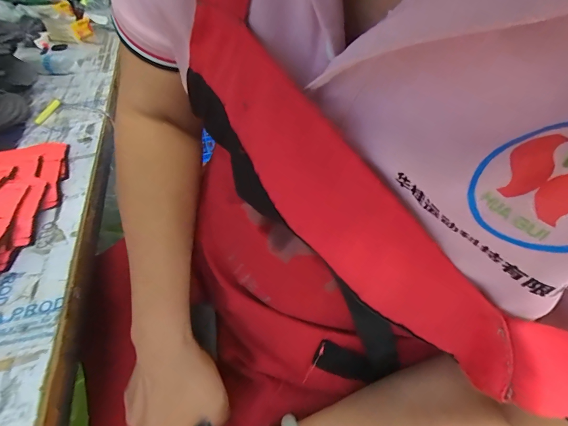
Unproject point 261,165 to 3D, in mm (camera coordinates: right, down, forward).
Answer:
(-12, -26, 170)

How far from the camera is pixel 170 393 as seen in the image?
0.25m

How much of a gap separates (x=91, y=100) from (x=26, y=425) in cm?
56.3

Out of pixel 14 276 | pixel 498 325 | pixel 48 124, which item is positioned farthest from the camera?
pixel 48 124

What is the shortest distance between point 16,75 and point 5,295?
478 millimetres

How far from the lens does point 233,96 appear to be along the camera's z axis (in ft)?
0.59

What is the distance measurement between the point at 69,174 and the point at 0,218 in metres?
0.13

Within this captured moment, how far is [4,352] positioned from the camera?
0.923ft

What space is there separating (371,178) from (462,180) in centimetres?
3.8

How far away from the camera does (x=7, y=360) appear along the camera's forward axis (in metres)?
0.28

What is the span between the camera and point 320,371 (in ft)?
0.86

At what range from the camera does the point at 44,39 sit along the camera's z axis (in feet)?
2.72

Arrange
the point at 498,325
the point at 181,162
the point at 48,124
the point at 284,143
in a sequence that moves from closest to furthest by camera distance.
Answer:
1. the point at 498,325
2. the point at 284,143
3. the point at 181,162
4. the point at 48,124

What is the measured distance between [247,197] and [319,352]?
5.85 inches

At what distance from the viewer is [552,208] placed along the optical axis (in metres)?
0.09

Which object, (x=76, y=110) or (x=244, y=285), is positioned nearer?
(x=244, y=285)

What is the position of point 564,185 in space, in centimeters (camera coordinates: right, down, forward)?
(8.2, -0.8, 9.0)

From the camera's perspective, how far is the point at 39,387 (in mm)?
260

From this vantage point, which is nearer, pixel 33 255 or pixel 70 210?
pixel 33 255

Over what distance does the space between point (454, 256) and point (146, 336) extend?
0.24m

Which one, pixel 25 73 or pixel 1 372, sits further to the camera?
pixel 25 73

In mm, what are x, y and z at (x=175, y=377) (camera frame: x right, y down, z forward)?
(-90, 136, 254)

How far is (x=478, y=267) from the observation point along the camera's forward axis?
0.12 meters
